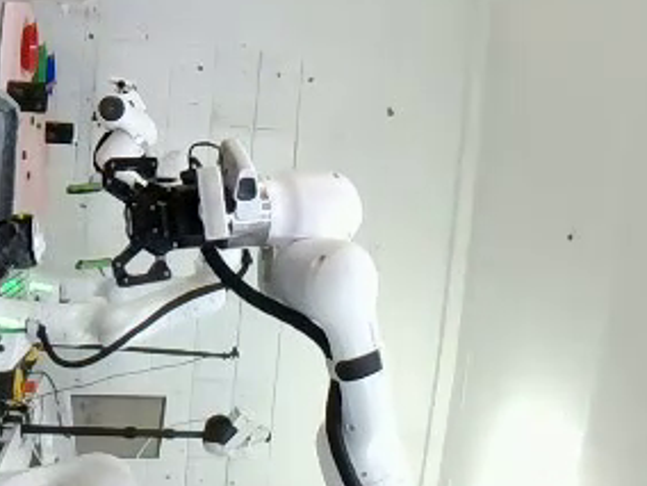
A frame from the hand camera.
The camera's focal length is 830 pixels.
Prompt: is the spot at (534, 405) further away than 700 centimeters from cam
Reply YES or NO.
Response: NO

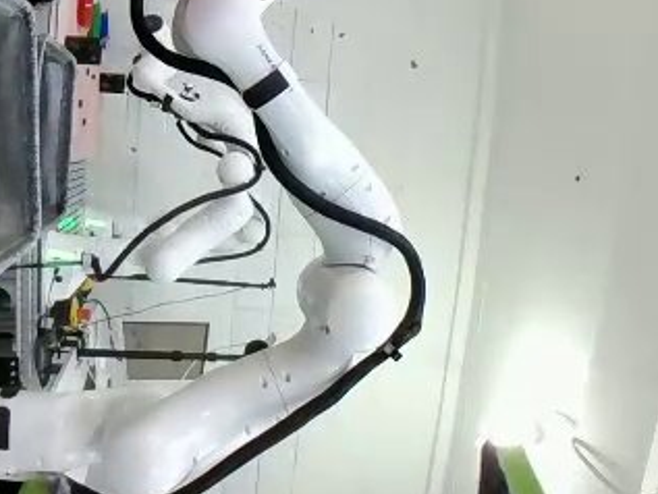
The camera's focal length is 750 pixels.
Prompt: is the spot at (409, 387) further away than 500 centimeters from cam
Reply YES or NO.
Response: NO

